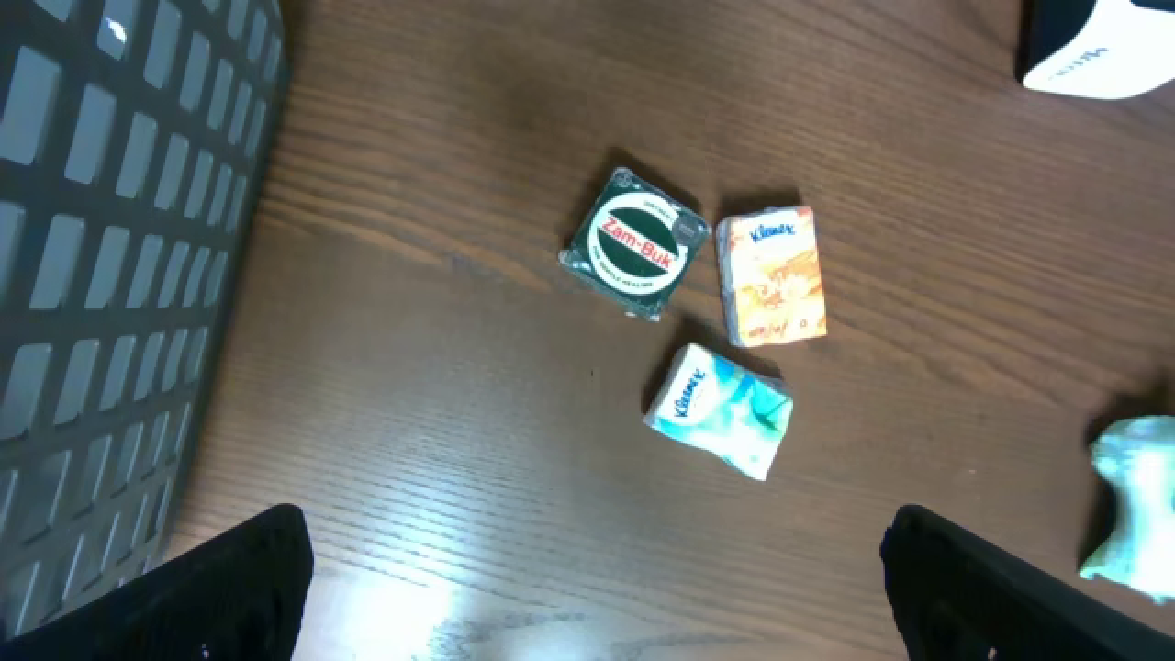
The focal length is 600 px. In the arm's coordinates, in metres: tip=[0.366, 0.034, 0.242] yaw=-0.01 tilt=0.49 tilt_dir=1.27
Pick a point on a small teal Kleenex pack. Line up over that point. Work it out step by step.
Small teal Kleenex pack: pixel (720, 410)
Where the gripper would land: (523, 397)
Offset right in the picture ≈ 0.105 m
Offset up in the picture ≈ -0.004 m
Picture right, in the arm's axes = (cos(yaw), sin(yaw)) = (cos(-0.01), sin(-0.01)) = (1.000, -0.010)
Picture up, in the arm's axes = (-sin(yaw), cos(yaw)) = (0.010, 1.000)
Move = offset right × picture right + offset up × picture up = 0.105 × (1.000, -0.010) + (-0.004) × (0.010, 1.000) = (0.105, -0.005) m
Target = tip + move = (0.366, 0.034) + (0.105, -0.005) = (0.471, 0.029) m
Distance to move = √(0.105² + (-0.005)²) = 0.105 m
Lined up already (within 0.02 m)? 0.105 ≥ 0.02, so no
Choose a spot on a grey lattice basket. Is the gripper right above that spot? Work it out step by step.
Grey lattice basket: pixel (144, 79)
Where the gripper would land: (523, 397)
Offset right in the picture ≈ -0.121 m
Offset up in the picture ≈ 0.110 m
Picture right, in the arm's axes = (cos(yaw), sin(yaw)) = (cos(-0.01), sin(-0.01)) = (1.000, -0.010)
Picture up, in the arm's axes = (-sin(yaw), cos(yaw)) = (0.010, 1.000)
Move = offset right × picture right + offset up × picture up = -0.121 × (1.000, -0.010) + 0.110 × (0.010, 1.000) = (-0.120, 0.111) m
Target = tip + move = (0.366, 0.034) + (-0.120, 0.111) = (0.246, 0.145) m
Distance to move = √((-0.120)² + 0.111²) = 0.163 m
Lined up (within 0.02 m)? 0.163 ≥ 0.02, so no
